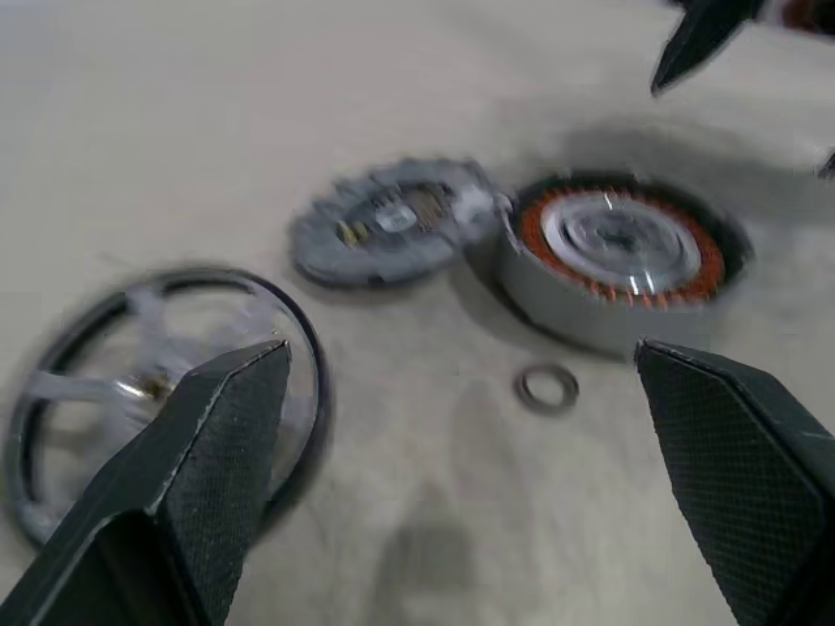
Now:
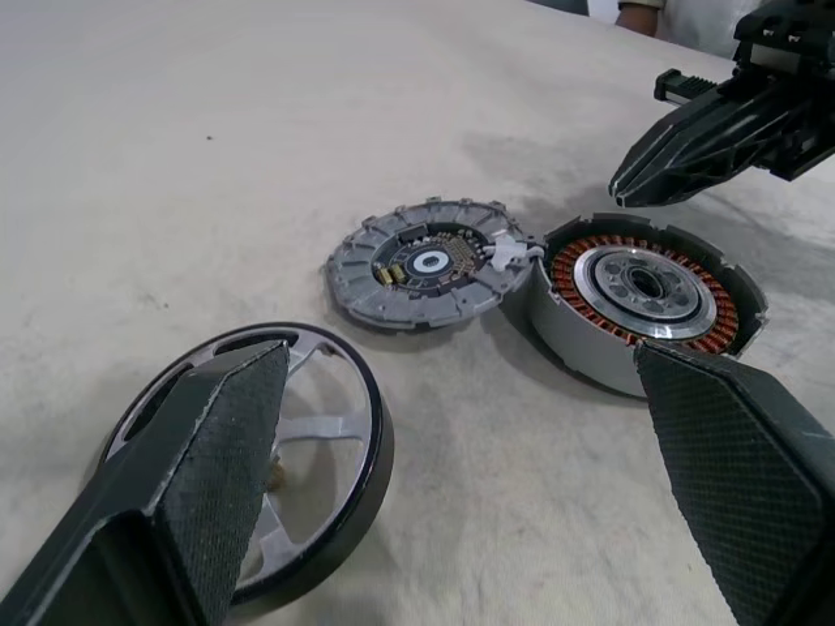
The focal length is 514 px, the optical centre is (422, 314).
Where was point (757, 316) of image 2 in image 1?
[745, 263]
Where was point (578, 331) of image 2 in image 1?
[541, 282]
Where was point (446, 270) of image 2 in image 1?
[412, 228]
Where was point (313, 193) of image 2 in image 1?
[290, 159]
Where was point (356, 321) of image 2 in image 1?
[313, 278]
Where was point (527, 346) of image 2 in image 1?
[493, 302]
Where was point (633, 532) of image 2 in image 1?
[587, 492]
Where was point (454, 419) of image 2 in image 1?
[405, 374]
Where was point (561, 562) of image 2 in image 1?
[503, 521]
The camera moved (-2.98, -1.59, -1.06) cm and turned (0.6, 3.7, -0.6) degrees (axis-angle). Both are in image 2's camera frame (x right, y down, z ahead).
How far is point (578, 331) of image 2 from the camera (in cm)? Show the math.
Match in image 1: (541, 282)
Lens distortion: small
Without the rotation = (541, 282) rotated by (-0.6, -3.7, 0.6) degrees = (507, 289)
Parallax in x = 507 - 578 = -71 px
Pixels from centre = 507 - 422 = 85 px
Depth = (focal length * move right - pixels from centre * move ahead) / parallax = (514 * (-2.98) - 85 * (-1.06)) / (-71) = (-1531.72 - (-90.1)) / (-71) = -1441.62 / (-71) = 20.3 cm
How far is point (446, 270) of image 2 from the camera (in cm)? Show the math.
Match in image 1: (412, 228)
Lens distortion: small
Without the rotation = (412, 228) rotated by (-0.6, -3.7, 0.6) degrees = (380, 233)
Parallax in x = 380 - 446 = -66 px
Pixels from centre = 380 - 422 = -42 px
Depth = (focal length * move right - pixels from centre * move ahead) / parallax = (514 * (-2.98) - (-42) * (-1.06)) / (-66) = (-1531.72 - 44.52) / (-66) = -1576.24 / (-66) = 23.9 cm
